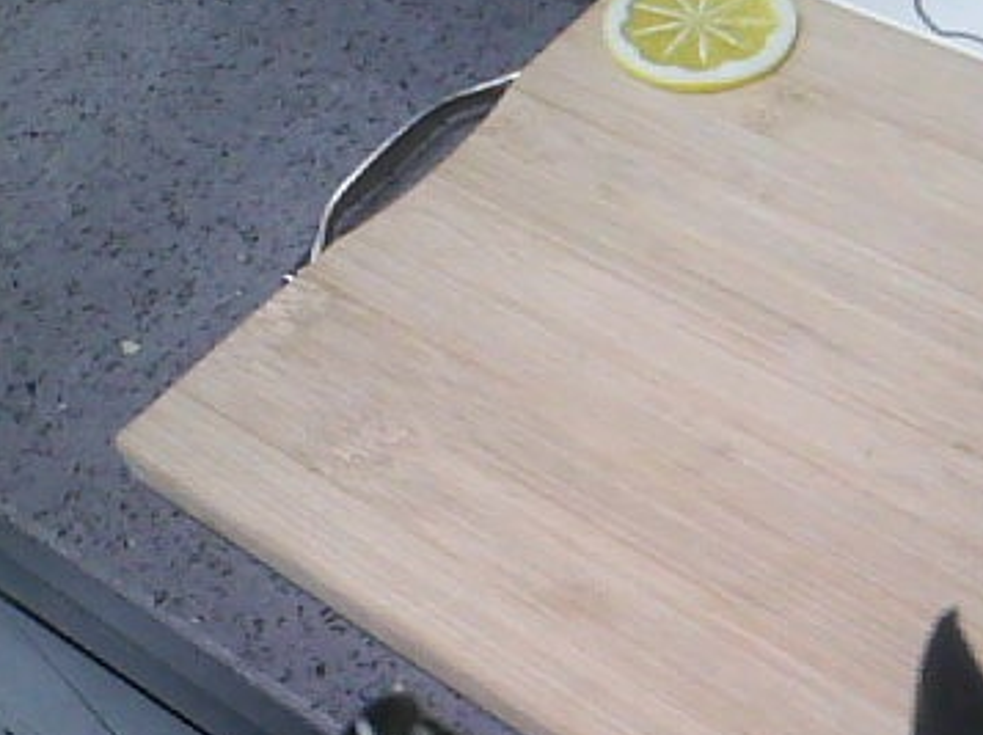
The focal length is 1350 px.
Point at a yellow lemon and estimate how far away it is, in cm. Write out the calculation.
Pixel: (695, 26)
Edges: (607, 36), (796, 15)
Apparent size = √((796 - 607)² + (36 - 15)²) = 190 px
Actual size ≈ 5.7 cm
Depth = focal length · actual size / apparent size = 1350 · 5.7 / 190 = 40.5 cm
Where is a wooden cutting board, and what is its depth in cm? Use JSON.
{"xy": [695, 392], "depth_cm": 33.2}
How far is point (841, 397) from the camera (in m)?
0.33
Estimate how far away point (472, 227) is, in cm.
36.7
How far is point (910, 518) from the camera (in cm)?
30.9
